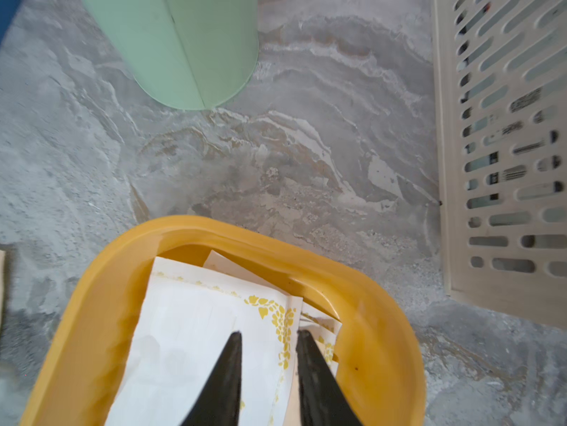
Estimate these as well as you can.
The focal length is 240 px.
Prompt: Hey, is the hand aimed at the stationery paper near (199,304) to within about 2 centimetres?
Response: No.

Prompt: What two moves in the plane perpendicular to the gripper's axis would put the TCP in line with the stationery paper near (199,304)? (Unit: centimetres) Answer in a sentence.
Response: To line the gripper up with the stationery paper near (199,304) in its own frame, it should move 4.5 centimetres to the left and 2.3 centimetres down.

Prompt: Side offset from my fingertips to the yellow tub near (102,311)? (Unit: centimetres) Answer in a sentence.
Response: The lateral offset of the yellow tub near (102,311) from the gripper fingertips is 8.5 centimetres to the left.

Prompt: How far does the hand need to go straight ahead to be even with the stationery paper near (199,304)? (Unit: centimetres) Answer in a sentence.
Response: In the pointing direction, the distance still to close between the jaws and the stationery paper near (199,304) is 4.1 centimetres.

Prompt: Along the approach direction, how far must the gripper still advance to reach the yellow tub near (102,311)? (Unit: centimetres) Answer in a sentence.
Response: Measured along the approach axis, the fingertips are short of the yellow tub near (102,311) by 2.1 centimetres.

